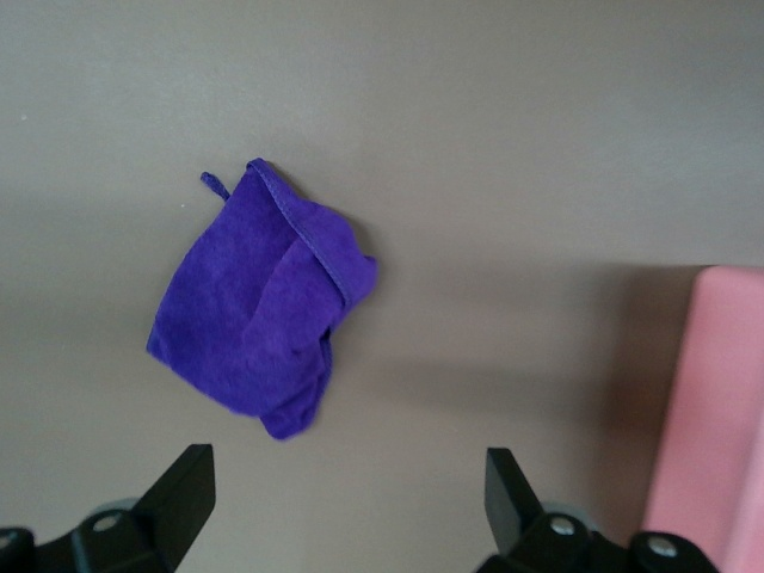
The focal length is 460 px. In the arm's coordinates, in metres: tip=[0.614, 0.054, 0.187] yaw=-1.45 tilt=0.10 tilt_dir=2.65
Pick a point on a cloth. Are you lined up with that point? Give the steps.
Cloth: pixel (256, 301)
Where the gripper would land: (383, 316)
Gap right in the image ≈ -0.089 m
Gap up in the image ≈ 0.018 m
Image right, in the arm's axes = (cos(yaw), sin(yaw)) = (cos(-1.45), sin(-1.45)) = (0.121, -0.993)
Image up, in the arm's axes = (-sin(yaw), cos(yaw)) = (0.993, 0.121)
Move = gap right × image right + gap up × image up = -0.089 × (0.121, -0.993) + 0.018 × (0.993, 0.121) = (0.007, 0.091) m
Goal = tip + move = (0.614, 0.054) + (0.007, 0.091) = (0.621, 0.145) m
Length of the move = √(0.007² + 0.091²) = 0.091 m
Lined up (within 0.02 m)? 0.091 ≥ 0.02, so no
